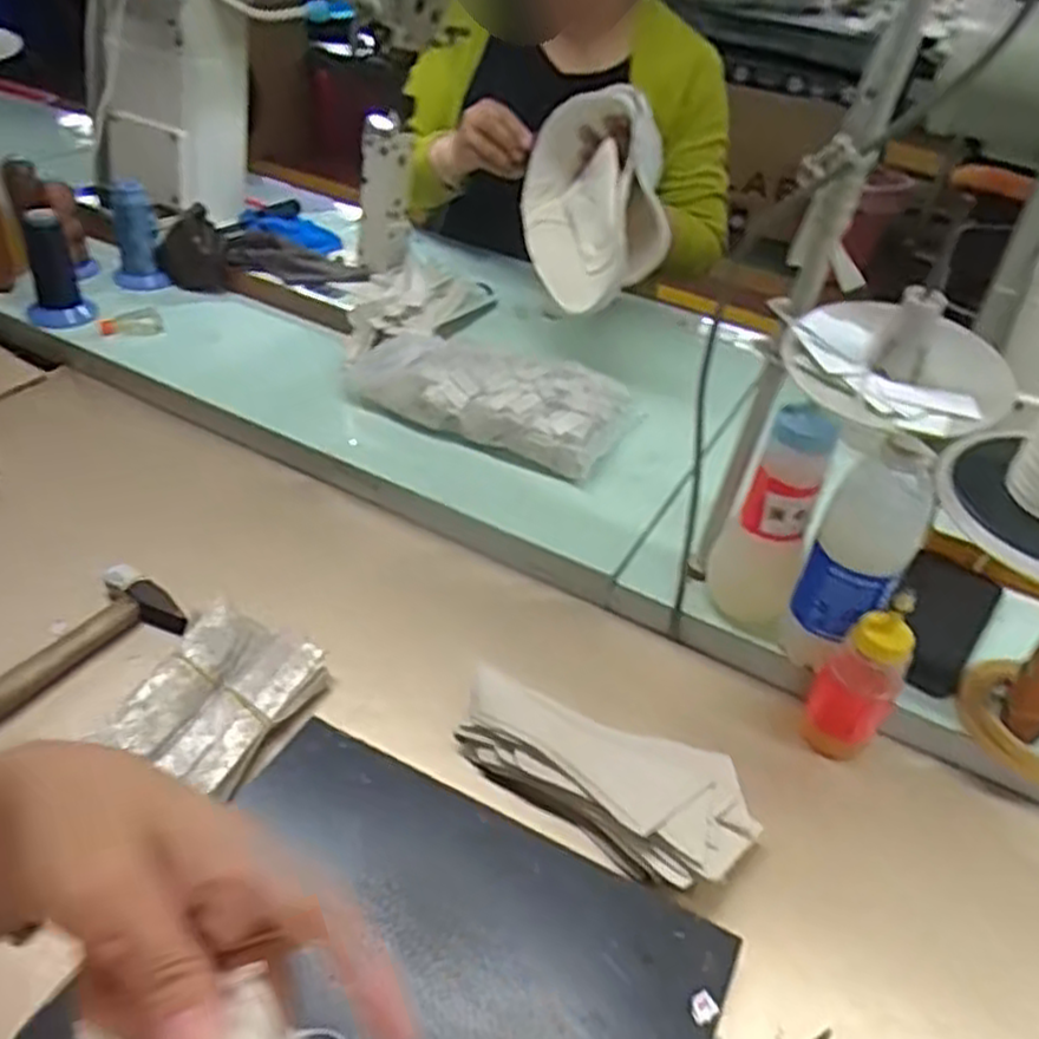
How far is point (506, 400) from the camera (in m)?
0.831
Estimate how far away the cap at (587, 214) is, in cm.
91.3
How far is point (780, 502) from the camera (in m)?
0.604
